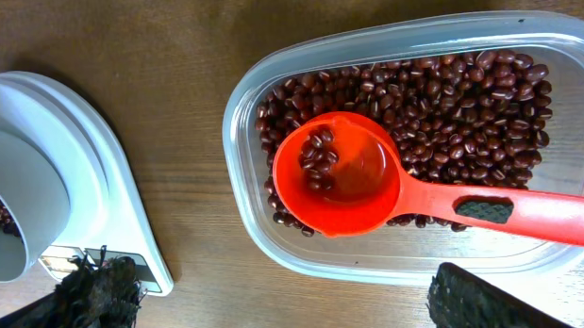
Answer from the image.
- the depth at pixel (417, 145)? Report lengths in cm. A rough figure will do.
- It's 17 centimetres away.
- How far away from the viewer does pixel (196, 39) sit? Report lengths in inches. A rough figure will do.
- Maybe 8 inches.
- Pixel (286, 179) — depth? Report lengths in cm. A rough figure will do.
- I'd say 15 centimetres.
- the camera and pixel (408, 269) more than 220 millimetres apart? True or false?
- false
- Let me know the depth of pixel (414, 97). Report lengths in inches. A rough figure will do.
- 6 inches from the camera.
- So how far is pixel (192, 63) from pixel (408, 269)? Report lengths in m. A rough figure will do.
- About 0.19 metres.
